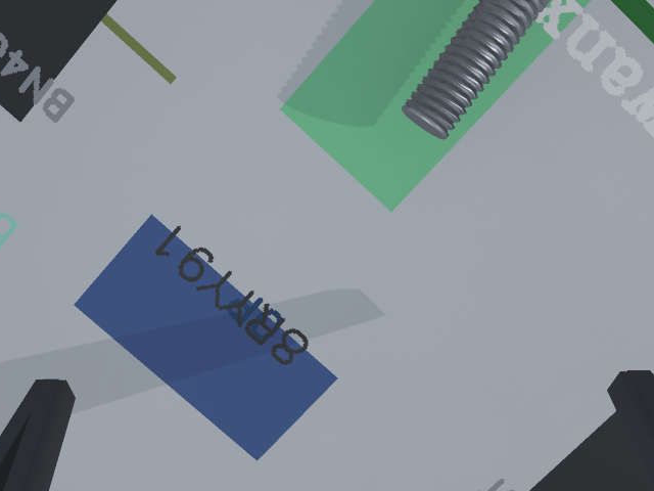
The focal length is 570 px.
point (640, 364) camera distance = 14.4 centimeters
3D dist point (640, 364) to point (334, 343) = 7.4 centimeters
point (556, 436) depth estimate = 14.6 centimeters
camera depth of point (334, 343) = 14.1 centimeters
